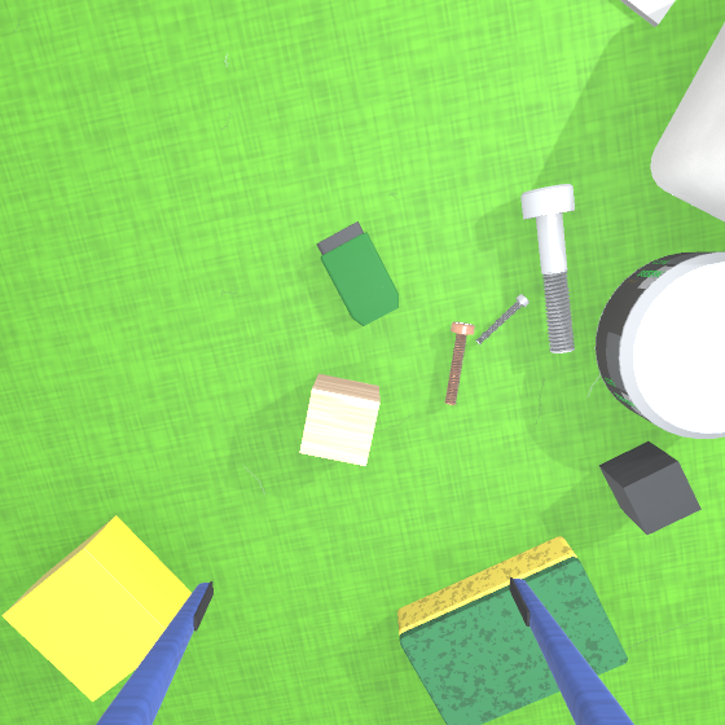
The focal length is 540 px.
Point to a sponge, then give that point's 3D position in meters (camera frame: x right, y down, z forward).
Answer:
(492, 640), at (0.067, 0.142, 0.276)

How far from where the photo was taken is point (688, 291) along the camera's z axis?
23.2 cm

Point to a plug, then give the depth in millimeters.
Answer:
[359,275], 257 millimeters

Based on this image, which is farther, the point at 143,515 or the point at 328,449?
the point at 143,515

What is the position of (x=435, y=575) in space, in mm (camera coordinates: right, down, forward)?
(41, 118, 299)

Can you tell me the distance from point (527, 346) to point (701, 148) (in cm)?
11.0

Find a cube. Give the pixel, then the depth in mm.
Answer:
(650, 487), 257 mm

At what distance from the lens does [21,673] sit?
315mm

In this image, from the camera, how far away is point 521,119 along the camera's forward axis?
25.2 centimetres

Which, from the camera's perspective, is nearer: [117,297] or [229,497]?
[117,297]

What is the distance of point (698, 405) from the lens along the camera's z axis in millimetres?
242

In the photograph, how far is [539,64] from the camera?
0.813 ft

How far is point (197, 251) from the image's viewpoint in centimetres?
26.7

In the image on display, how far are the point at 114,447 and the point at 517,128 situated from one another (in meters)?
0.26

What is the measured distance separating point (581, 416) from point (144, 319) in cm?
23.1

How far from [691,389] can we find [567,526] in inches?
3.91

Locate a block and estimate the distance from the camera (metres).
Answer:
[341,420], 0.249 metres

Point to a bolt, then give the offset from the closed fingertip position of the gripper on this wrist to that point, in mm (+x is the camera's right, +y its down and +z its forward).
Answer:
(457, 359), offset (47, -74, 92)

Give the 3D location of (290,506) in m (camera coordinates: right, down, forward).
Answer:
(-0.039, 0.078, 0.292)

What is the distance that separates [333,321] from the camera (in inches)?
10.72

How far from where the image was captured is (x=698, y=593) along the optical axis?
299 millimetres
